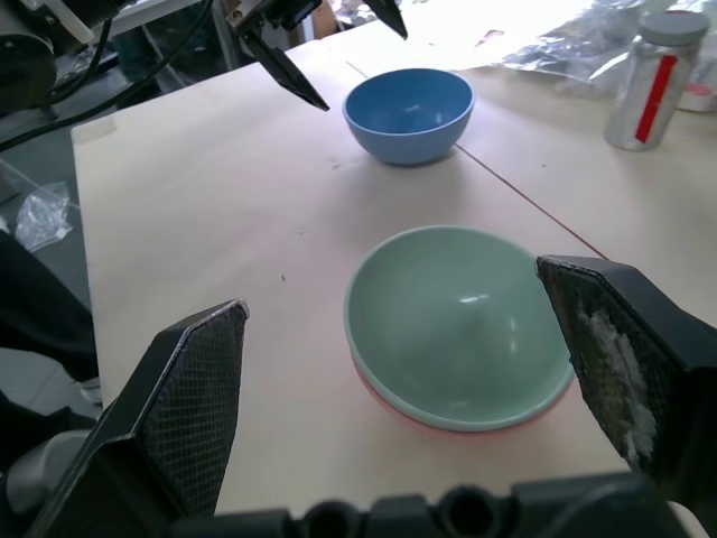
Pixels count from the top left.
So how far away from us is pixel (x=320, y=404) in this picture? Its depth is about 11.0in.
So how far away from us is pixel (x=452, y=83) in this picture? Its depth is about 18.1in.
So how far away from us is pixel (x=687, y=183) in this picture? Its depth is about 15.6in.
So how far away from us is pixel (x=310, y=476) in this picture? Its depth is about 9.9in.
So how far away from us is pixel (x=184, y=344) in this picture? Its depth is about 2.9in.
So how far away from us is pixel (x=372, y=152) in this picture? Its depth is about 17.5in.
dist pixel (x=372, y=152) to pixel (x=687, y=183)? approx 11.5in
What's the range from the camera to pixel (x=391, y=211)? 16.0in, roughly.
